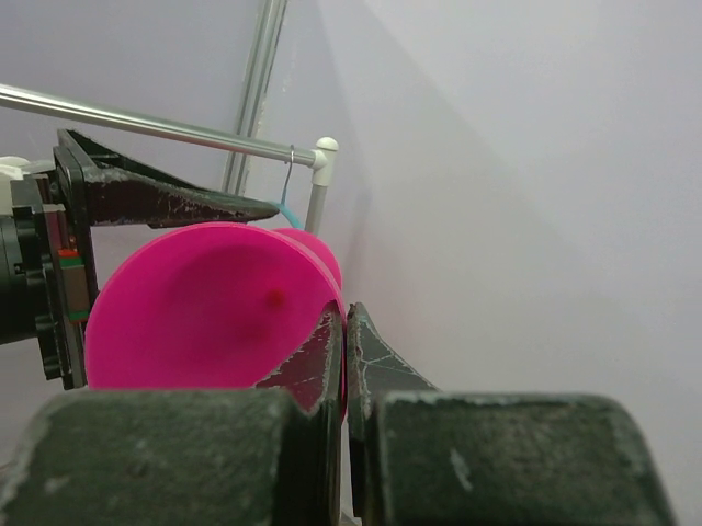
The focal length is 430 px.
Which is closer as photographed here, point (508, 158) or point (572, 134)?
point (572, 134)

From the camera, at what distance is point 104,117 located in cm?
40.5

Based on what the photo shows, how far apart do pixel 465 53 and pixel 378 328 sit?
413 mm

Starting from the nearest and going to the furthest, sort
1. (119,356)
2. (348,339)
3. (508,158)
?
(348,339)
(119,356)
(508,158)

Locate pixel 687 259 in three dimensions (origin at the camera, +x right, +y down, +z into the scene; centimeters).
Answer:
(35.7, -0.6, 45.0)

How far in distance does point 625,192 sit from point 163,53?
0.687 m

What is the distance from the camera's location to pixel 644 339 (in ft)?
1.554

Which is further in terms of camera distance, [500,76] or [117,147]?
[117,147]

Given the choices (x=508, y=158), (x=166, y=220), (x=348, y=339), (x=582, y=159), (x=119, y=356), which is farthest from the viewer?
(x=508, y=158)

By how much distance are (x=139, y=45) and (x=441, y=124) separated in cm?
47.1

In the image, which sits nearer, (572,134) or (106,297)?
(106,297)

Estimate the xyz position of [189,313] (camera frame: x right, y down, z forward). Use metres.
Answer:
(-0.059, 0.018, 0.157)

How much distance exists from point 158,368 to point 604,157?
1.690ft

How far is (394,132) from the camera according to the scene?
2.113 ft

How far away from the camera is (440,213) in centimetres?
60.5

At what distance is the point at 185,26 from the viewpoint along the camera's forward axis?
68.5 centimetres

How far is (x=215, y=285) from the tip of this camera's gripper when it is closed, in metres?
0.050

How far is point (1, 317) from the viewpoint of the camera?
16.7 cm

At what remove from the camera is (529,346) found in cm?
54.2

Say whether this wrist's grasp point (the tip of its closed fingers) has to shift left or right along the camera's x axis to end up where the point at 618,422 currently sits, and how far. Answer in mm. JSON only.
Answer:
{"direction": "right", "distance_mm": 23}

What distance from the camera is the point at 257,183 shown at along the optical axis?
0.829 metres

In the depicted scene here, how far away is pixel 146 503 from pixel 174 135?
1.579 ft

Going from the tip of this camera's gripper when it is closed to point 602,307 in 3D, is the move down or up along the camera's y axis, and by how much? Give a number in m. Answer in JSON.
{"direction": "down", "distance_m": 0.033}

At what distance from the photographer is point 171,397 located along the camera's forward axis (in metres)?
0.034

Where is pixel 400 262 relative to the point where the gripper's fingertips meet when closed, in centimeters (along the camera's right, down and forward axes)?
(7.7, -2.0, 49.6)

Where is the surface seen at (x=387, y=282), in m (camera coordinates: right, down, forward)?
(0.057, 0.027, 0.660)

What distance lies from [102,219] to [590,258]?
1.657 feet
